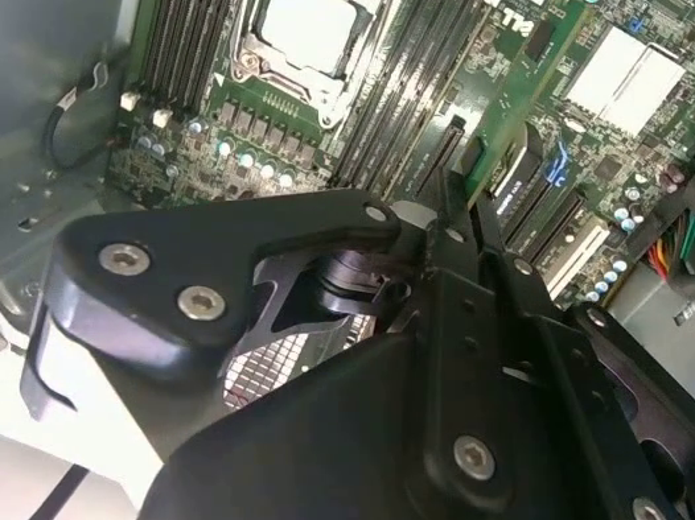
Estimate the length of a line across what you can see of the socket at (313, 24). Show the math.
True size ≈ 7.7 cm
Opposite edges: (242, 1), (380, 46)
Size in pixels = √((380 − 242)² + (46 − 1)²) = 145 px
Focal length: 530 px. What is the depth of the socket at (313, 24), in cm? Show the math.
Distance = focal length × true size ÷ size in pixels = 530 × 7.7 ÷ 145 = 28.1 cm
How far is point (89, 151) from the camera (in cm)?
30.5
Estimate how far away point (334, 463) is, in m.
0.064
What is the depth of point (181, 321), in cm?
7.0
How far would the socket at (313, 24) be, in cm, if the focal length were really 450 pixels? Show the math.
Distance = focal length × true size ÷ size in pixels = 450 × 7.7 ÷ 145 = 23.9 cm
